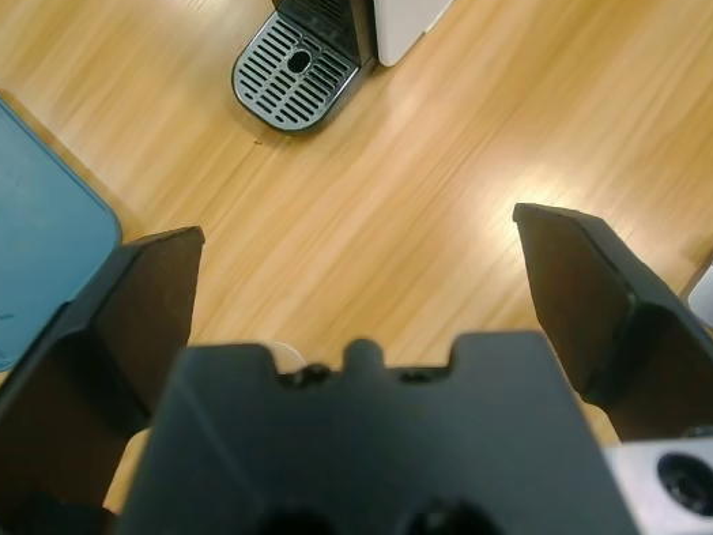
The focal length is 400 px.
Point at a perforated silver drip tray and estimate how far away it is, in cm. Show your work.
Position in the image: (289, 76)
Opposite edges: (248, 47), (330, 108)
Span in pixels = √((330 - 248)² + (108 - 47)²) = 102 px
Real span ≈ 8.2 cm
Distance from the camera = focal length × real span / span in pixels = 400 × 8.2 / 102 = 32.2 cm
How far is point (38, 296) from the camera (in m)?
0.333
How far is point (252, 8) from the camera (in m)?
0.343
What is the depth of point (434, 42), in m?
0.325
